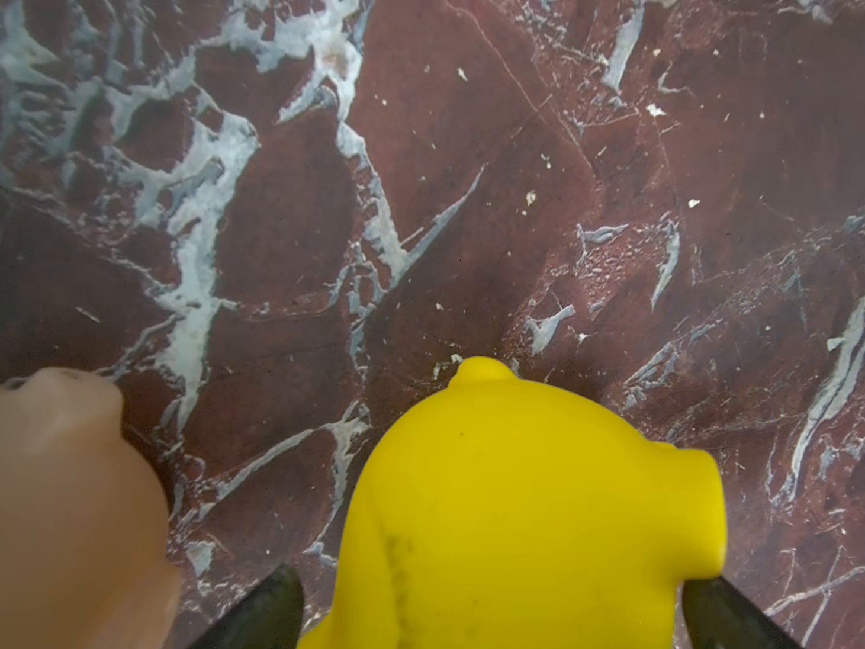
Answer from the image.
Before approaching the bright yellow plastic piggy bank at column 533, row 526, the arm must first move 1 cm right and 2 cm up.
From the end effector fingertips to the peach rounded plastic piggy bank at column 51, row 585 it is 10 cm.
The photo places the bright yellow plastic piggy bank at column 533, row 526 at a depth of 9 cm.
